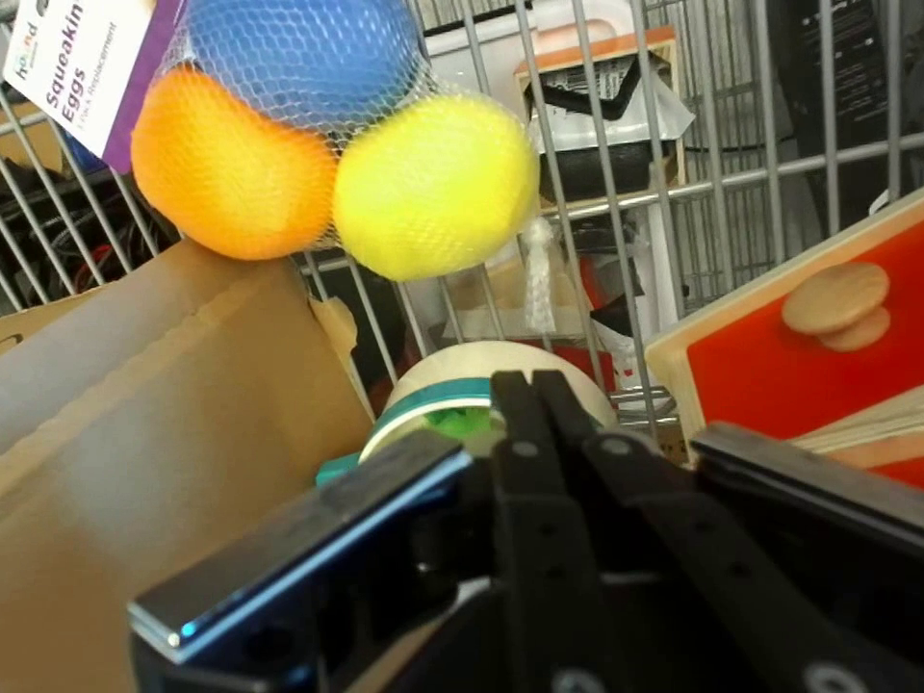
Would the robot find the orange ball at (234, 171) narrow enough for its fingers, which open to 20cm?
Options: Yes | No

Yes

Determine if the orange ball at (234, 171) sits right or left of the netted yellow egg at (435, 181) in the picture.
Options: left | right

left

Is the netted yellow egg over 14cm across?
Options: No | Yes

No

what's the camera-frame offset from the netted yellow egg at (435, 181) to the blue ball at (316, 59) (left/right, up/down, forward/back)?
Options: right 4.0cm; down 3.7cm; back 1.6cm | left 4.0cm; down 3.7cm; back 1.6cm | right 4.0cm; up 3.7cm; back 1.6cm | left 4.0cm; up 3.7cm; back 1.6cm

left 4.0cm; up 3.7cm; back 1.6cm

In this photo, which way must the blue ball at (316, 59) travel vertically to reach the orange ball at (234, 171): up or down?
Options: up | down

down

